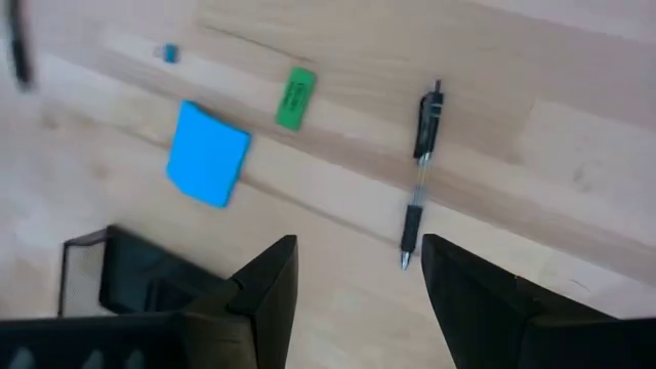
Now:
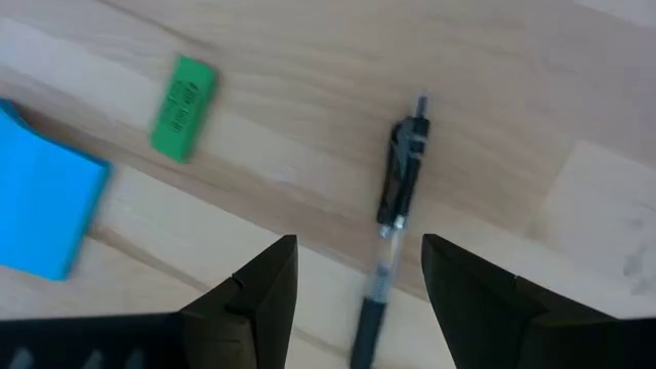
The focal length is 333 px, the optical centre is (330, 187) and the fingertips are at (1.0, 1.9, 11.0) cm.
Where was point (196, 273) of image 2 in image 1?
[304, 198]
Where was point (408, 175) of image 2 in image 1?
[430, 128]
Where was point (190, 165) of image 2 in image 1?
[299, 132]
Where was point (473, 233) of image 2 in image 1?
[473, 161]
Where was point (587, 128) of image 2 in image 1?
[543, 92]
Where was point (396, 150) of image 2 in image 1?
[423, 113]
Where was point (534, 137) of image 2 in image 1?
[509, 99]
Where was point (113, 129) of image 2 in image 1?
[254, 115]
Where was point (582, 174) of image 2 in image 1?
[542, 120]
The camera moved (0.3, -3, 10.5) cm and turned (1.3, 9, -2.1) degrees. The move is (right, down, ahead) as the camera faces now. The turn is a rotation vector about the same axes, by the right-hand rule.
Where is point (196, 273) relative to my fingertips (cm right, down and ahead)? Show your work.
In image 1: (304, 198)
Lens distortion: small
With the camera's turn undone = (304, 198) rotated by (-1.3, -9, 2.1) degrees = (250, 204)
Disparity in y = 204 − 273 = -69 px
Pixels from centre = 204 − 187 = 17 px
Depth = (focal length × move down − pixels from centre × move ahead) ÷ disparity = (333 × (-3) − 17 × 10.5) ÷ (-69) = (-999 − 178.5) ÷ (-69) = -1177.5 ÷ (-69) = 17.1 cm
Right of the camera = (x − centre x) × depth ÷ focal length = (196 − 330) × 17.1 ÷ 333 = -6.9 cm
Down from the camera = (y − centre y) × depth ÷ focal length = (273 − 187) × 17.1 ÷ 333 = 4.4 cm
Offset = (right, down, depth) − fingertips = (-6.9, 4.4, 17.1) − (1.0, 1.9, 11.0) = (-7.9, 2.5, 6.1) cm
Between the fingers? no
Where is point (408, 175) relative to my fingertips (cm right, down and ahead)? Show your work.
In image 1: (430, 128)
Lens distortion: small
With the camera's turn undone = (430, 128) rotated by (-1.3, -9, 2.1) degrees = (377, 140)
Disparity in y = 140 − 175 = -35 px
Pixels from centre = 140 − 187 = -47 px
Depth = (focal length × move down − pixels from centre × move ahead) ÷ disparity = (333 × (-3) − (-47) × 10.5) ÷ (-35) = (-999 − (-493.5)) ÷ (-35) = -505.5 ÷ (-35) = 14.4 cm
Right of the camera = (x − centre x) × depth ÷ focal length = (408 − 330) × 14.4 ÷ 333 = 3.4 cm
Down from the camera = (y − centre y) × depth ÷ focal length = (175 − 187) × 14.4 ÷ 333 = -0.5 cm
Offset = (right, down, depth) − fingertips = (3.4, -0.5, 14.4) − (1.0, 1.9, 11.0) = (2.4, -2.4, 3.4) cm
Between the fingers? no
